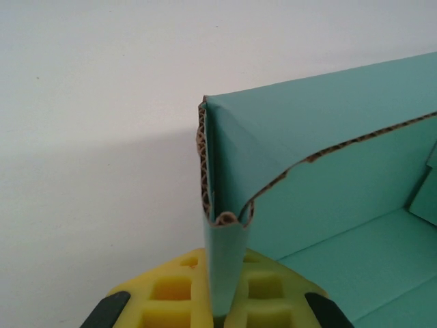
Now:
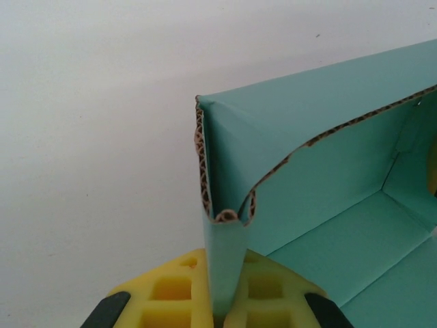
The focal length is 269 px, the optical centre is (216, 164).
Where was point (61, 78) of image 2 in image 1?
[90, 130]
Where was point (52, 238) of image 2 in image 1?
[66, 298]
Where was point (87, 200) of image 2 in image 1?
[110, 251]
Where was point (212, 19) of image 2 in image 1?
[234, 80]
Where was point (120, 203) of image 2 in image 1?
[149, 253]
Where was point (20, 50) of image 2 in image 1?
[53, 108]
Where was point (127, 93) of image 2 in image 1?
[156, 141]
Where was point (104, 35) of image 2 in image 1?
[134, 94]
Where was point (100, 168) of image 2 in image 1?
[127, 215]
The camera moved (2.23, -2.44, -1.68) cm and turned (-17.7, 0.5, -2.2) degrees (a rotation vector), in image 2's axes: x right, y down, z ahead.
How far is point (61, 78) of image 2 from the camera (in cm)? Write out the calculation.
Same point in image 1: (90, 130)
Lens distortion: small
Without the rotation = (90, 130) rotated by (17.7, -0.5, 2.2) degrees = (78, 33)
Shift in y = 33 − 78 = -45 px
Pixels from centre = 33 − 164 = -131 px
Depth = (focal length × move down − pixels from centre × move ahead) / shift = (269 × (-2.44) − (-131) × (-1.68)) / (-45) = (-656.36 − 220.08) / (-45) = -876.44 / (-45) = 19.5 cm
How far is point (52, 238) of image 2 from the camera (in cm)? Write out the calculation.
Same point in image 1: (66, 298)
Lens distortion: small
Without the rotation = (66, 298) rotated by (17.7, -0.5, 2.2) degrees = (74, 201)
Shift in y = 201 − 238 = -37 px
Pixels from centre = 201 − 164 = 37 px
Depth = (focal length × move down − pixels from centre × move ahead) / shift = (269 × (-2.44) − 37 × (-1.68)) / (-37) = (-656.36 − (-62.16)) / (-37) = -594.2 / (-37) = 16.1 cm
